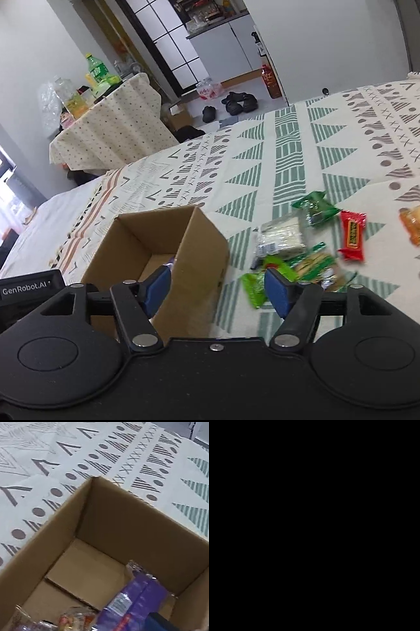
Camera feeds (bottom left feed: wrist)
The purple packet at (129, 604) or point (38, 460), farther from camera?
point (38, 460)
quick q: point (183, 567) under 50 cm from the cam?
yes
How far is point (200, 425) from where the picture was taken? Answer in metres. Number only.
1.501
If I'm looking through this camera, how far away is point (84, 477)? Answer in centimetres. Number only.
41.7
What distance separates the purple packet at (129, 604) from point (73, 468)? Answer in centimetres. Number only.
25.6
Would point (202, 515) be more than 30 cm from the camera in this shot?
yes
